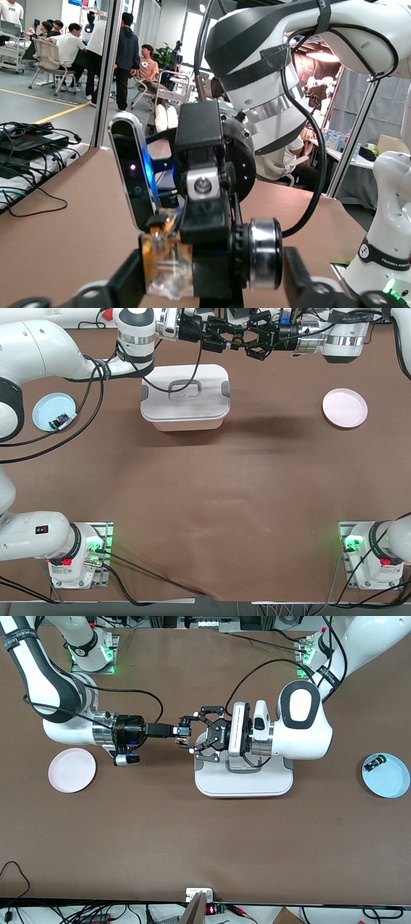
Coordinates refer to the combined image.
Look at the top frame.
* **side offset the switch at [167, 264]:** left: 2.3 cm
